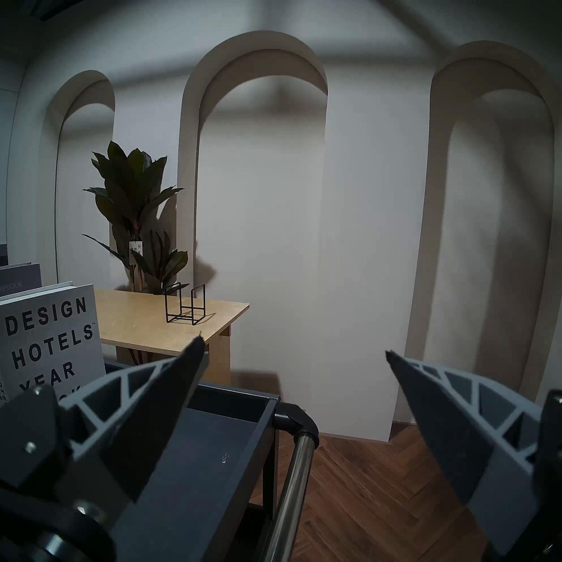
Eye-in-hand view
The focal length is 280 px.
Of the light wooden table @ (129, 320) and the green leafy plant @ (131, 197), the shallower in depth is the light wooden table.
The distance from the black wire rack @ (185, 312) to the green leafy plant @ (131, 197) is 67.5 centimeters.
